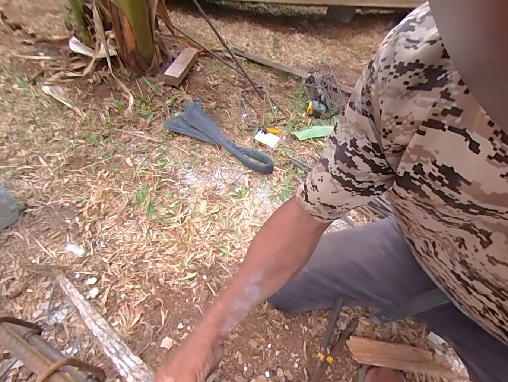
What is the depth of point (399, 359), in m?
0.557
